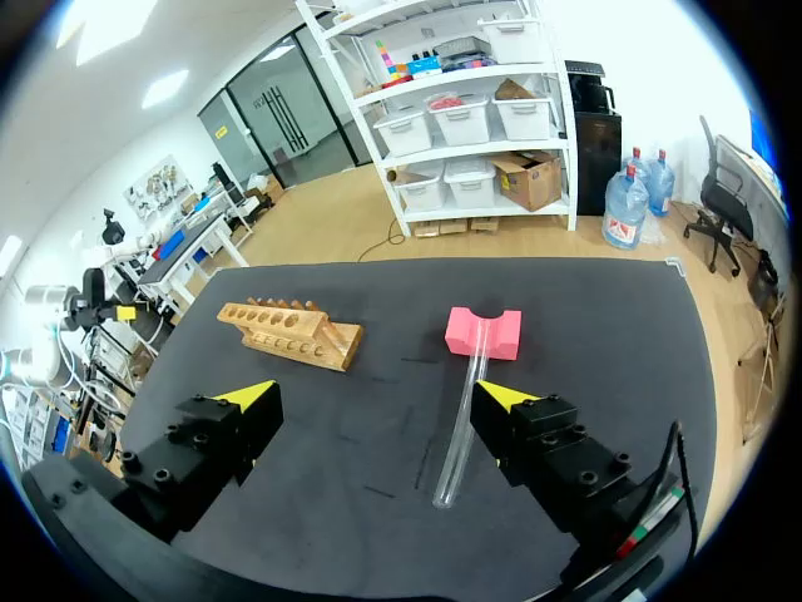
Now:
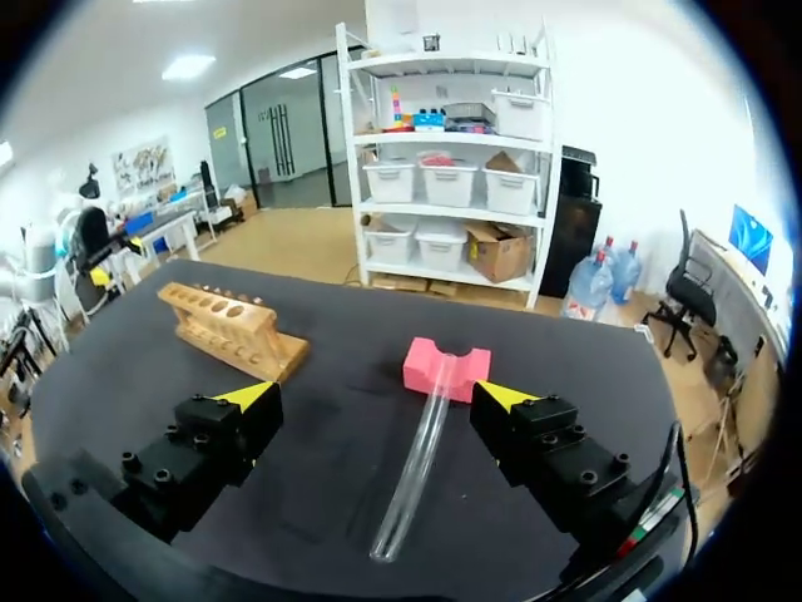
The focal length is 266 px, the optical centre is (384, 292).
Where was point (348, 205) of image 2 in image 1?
[371, 162]
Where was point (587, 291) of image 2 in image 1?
[624, 208]
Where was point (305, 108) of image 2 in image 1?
[297, 82]
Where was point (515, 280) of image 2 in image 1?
[552, 204]
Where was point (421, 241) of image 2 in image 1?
[451, 183]
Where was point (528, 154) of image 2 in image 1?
[534, 77]
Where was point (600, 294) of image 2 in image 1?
[638, 210]
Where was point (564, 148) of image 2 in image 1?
[568, 64]
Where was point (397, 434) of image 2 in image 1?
[449, 396]
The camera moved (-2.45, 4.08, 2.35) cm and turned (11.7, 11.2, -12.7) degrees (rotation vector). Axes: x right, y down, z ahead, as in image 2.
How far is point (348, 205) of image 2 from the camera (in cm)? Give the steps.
Same point in image 1: (371, 162)
Lens distortion: too large to triangulate
Estimated depth ≈ 353.6 cm
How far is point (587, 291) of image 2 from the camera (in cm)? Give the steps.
Same point in image 1: (624, 208)
Lens distortion: too large to triangulate
Estimated depth ≈ 114.9 cm
